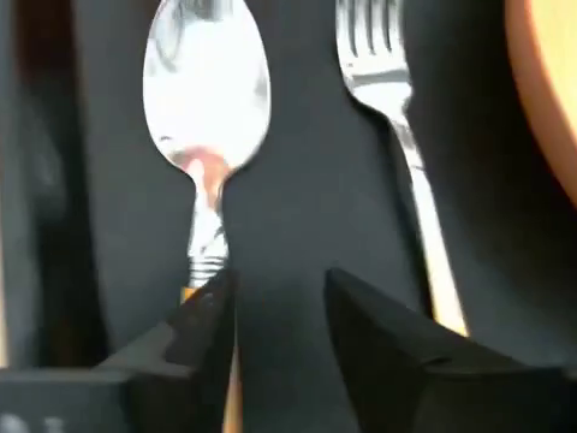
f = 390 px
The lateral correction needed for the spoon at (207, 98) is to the left.
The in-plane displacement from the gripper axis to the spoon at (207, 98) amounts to 2.4 cm left and 4.9 cm up.
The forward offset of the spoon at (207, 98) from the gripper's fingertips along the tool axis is 4.3 cm.
